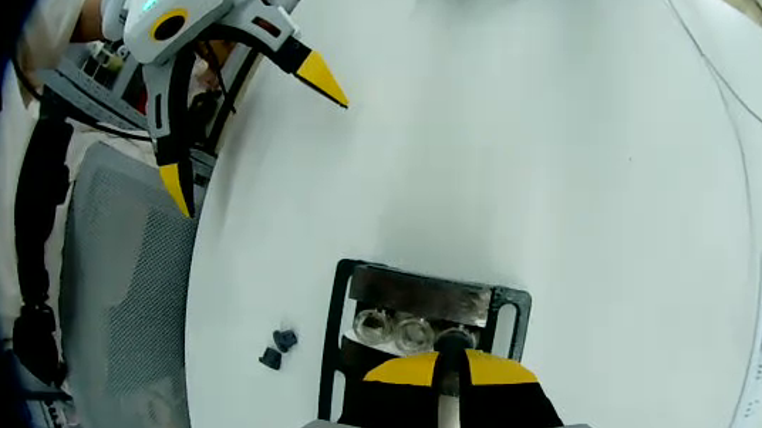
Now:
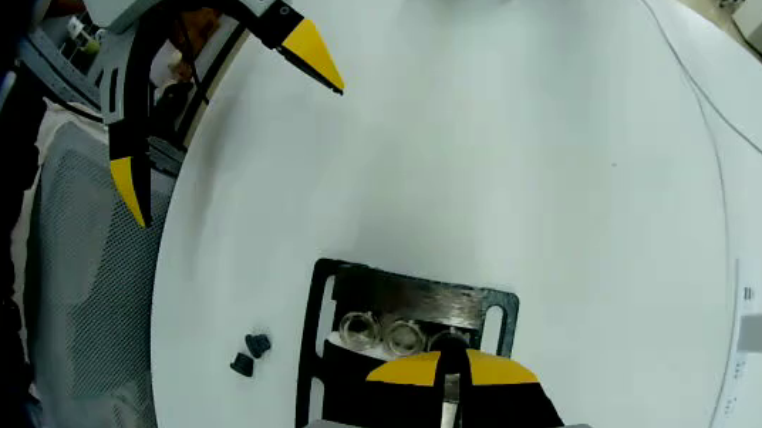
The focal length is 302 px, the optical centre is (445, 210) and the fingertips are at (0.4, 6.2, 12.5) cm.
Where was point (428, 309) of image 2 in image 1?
[440, 307]
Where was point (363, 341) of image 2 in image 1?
[377, 337]
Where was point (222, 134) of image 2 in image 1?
[248, 144]
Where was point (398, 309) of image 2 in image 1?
[413, 307]
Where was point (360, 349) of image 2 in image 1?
[374, 343]
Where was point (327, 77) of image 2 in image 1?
[335, 97]
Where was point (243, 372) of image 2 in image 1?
[271, 366]
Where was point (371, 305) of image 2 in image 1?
[386, 303]
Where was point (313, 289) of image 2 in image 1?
[336, 288]
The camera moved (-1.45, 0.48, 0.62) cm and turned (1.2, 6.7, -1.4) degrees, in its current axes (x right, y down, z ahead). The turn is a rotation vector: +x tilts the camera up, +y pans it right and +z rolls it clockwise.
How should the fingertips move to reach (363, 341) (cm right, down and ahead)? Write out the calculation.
Match in image 1: (377, 337)
Lens distortion: too large to triangulate
Depth by eye ≈ 13.4 cm
Right of the camera ≈ -4.0 cm
Down from the camera ≈ 6.4 cm
From the fingertips = (right, down, depth) − fingertips = (-4.0, 6.4, 13.4) − (0.4, 6.2, 12.5) = (-4.4, 0.2, 0.9) cm
Is that point where the fingertips would close? maybe
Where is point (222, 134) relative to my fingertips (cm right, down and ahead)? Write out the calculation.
Match in image 1: (248, 144)
Lens distortion: too large to triangulate
Depth by eye ≈ 21.7 cm
Right of the camera ≈ -20.7 cm
Down from the camera ≈ -7.1 cm
From the fingertips = (right, down, depth) − fingertips = (-20.7, -7.1, 21.7) − (0.4, 6.2, 12.5) = (-21.1, -13.3, 9.2) cm
Is that point where the fingertips would close? no
